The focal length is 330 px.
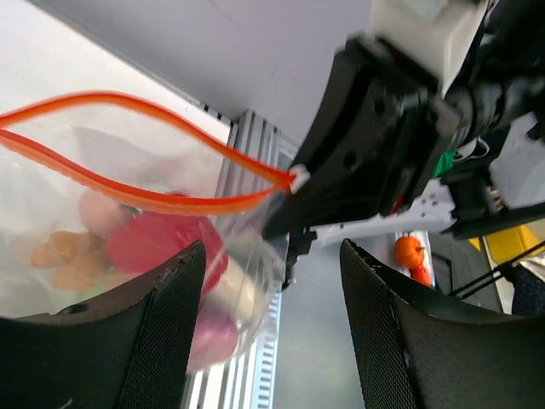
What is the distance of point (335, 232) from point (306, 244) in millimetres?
39

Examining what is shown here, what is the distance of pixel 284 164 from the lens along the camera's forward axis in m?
0.69

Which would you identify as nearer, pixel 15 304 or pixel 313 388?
pixel 15 304

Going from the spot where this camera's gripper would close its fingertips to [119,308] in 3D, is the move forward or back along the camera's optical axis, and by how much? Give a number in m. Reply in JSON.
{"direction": "back", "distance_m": 0.074}

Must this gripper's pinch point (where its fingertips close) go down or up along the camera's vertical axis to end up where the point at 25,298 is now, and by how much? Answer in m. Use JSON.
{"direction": "down", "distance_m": 0.082}

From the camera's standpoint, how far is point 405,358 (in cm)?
7.5

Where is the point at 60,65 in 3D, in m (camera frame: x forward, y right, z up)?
(0.463, -0.290, 0.188)

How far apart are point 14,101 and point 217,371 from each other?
1.384 feet

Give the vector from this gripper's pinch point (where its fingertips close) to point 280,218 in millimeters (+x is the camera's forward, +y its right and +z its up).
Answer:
(59, 9, 7)

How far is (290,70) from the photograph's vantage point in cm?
59.5

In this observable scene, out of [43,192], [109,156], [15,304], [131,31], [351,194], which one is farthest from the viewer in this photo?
[131,31]

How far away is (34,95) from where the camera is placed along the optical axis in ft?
1.39

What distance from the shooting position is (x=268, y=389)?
1.538 ft

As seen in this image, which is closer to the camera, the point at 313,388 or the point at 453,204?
the point at 453,204

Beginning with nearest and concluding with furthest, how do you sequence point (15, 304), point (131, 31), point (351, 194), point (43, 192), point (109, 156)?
point (351, 194) → point (15, 304) → point (43, 192) → point (109, 156) → point (131, 31)

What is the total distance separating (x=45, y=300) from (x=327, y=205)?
317 mm

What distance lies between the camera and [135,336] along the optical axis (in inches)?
2.98

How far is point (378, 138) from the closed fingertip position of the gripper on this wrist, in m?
0.07

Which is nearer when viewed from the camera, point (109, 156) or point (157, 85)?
point (109, 156)

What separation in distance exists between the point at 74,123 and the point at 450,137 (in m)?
0.46

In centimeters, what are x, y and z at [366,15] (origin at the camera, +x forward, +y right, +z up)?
(50.5, 14.9, 28.3)

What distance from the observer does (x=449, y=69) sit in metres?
0.16

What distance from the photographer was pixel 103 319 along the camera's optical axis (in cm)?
6.3

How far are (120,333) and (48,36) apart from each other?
55.2cm

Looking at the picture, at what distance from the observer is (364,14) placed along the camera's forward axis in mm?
503

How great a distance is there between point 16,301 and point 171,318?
324 millimetres

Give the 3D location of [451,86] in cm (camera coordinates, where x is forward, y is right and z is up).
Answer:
(17.8, 9.9, 6.2)
